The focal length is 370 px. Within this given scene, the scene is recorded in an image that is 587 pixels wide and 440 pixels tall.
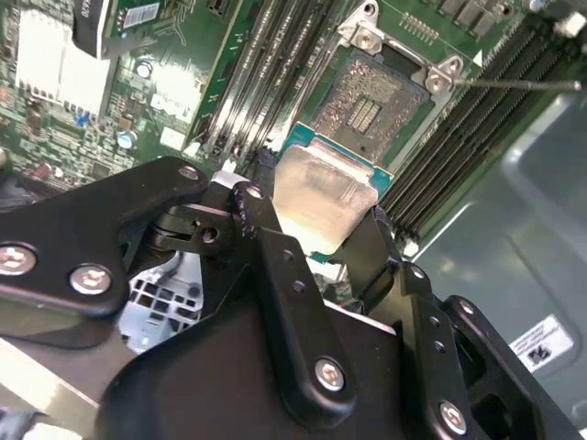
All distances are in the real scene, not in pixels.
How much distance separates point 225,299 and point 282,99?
0.473 ft

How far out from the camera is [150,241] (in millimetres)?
97

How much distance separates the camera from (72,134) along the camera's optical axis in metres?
0.224

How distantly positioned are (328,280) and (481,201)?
4.82 inches

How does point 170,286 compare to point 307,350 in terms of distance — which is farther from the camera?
point 170,286

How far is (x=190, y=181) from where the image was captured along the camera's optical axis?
102 millimetres

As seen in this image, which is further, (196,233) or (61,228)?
(196,233)

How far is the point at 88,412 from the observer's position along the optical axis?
54 millimetres

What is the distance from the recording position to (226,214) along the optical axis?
10.9 cm

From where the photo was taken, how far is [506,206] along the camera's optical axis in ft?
0.688

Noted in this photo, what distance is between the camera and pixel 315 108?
208mm

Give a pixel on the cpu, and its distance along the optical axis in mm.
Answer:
(321, 192), 143 mm

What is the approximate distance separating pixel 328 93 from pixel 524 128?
0.394ft

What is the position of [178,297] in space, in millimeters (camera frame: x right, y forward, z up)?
(-96, 308, -67)

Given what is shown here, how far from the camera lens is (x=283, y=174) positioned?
139 millimetres

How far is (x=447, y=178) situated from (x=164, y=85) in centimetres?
18.2

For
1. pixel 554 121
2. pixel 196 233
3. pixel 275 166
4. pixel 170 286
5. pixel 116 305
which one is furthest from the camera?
pixel 170 286

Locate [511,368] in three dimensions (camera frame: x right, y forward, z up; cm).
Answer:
(5.6, 9.2, -3.8)
